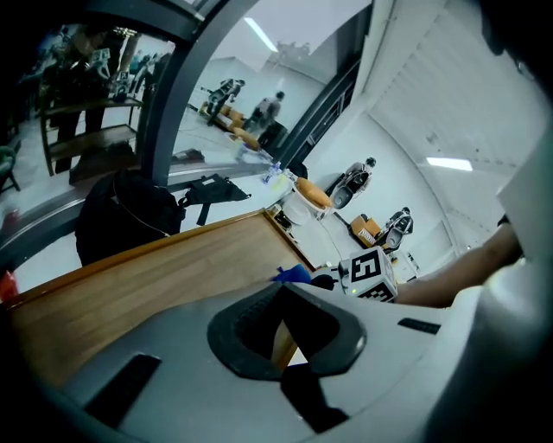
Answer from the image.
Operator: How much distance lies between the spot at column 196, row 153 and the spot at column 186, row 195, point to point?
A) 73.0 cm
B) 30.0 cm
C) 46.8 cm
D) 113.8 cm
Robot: C
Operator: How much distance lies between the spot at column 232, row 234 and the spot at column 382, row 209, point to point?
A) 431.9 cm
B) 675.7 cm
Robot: A
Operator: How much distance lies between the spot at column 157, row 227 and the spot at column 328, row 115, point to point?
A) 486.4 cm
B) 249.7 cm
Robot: B
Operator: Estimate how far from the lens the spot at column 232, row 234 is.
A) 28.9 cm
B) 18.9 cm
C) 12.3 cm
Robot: A
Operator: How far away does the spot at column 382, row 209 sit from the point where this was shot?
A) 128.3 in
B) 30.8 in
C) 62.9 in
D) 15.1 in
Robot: A
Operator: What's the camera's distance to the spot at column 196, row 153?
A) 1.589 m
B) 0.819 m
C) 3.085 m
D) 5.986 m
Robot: B
